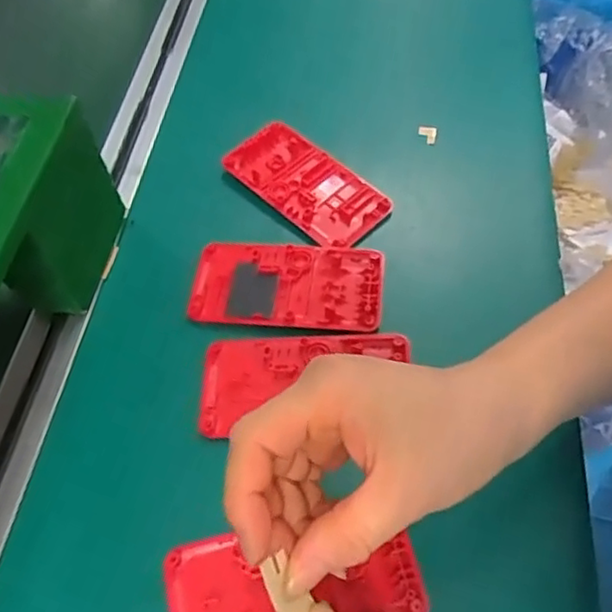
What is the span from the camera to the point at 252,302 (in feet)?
1.313

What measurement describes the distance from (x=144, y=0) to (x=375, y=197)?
0.488 meters

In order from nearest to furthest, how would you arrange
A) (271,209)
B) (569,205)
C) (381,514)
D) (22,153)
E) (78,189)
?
(381,514) < (22,153) < (78,189) < (271,209) < (569,205)

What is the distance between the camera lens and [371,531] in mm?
219

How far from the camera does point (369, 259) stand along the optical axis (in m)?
0.414

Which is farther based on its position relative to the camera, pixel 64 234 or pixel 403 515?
pixel 64 234

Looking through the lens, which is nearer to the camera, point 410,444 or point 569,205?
point 410,444

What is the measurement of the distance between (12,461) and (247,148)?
0.874ft

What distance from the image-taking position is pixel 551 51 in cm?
78.5

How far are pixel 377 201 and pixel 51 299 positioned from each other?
0.229 m

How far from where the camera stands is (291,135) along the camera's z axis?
1.592ft

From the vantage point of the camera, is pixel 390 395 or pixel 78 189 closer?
pixel 390 395

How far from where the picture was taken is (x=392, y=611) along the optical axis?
30.5cm

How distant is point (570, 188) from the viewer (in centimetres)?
74.1

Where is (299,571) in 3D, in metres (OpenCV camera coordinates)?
(-0.002, 0.090, 0.218)

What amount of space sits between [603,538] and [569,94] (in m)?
0.601

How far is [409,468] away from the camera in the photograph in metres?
0.224

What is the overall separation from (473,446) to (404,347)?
6.06 inches

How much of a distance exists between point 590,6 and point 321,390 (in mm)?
804

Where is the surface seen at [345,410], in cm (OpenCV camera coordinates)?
(1.3, 3.6, 22.0)

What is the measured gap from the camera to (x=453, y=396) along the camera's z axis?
234 millimetres

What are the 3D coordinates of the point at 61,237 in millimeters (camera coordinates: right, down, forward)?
(-146, -41, 372)

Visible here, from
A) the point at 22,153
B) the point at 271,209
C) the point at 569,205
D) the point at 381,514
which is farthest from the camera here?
the point at 569,205
